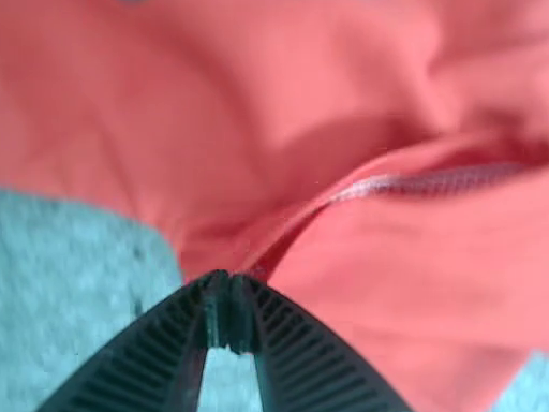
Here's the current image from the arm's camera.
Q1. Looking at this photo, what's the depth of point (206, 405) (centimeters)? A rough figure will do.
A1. 18 centimeters

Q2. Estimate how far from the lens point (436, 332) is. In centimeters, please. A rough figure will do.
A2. 16 centimeters

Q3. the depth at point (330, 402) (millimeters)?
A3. 85 millimeters

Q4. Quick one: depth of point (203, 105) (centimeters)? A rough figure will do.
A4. 15 centimeters

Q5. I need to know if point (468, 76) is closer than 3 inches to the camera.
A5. No

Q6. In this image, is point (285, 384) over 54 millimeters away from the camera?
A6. Yes

